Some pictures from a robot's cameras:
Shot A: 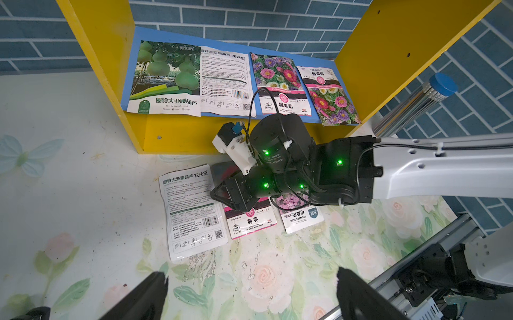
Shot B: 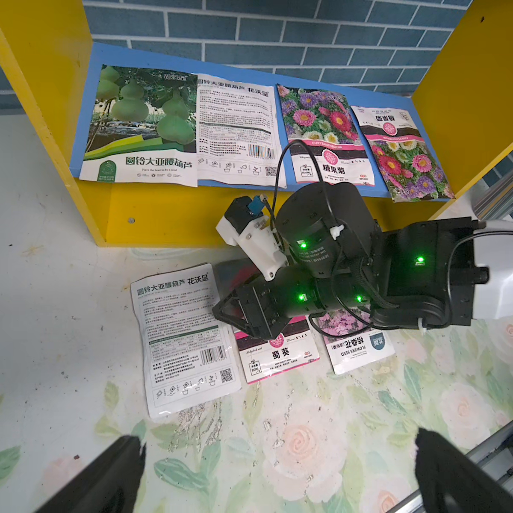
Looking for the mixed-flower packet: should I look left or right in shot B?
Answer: right
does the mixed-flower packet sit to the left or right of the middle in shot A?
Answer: right
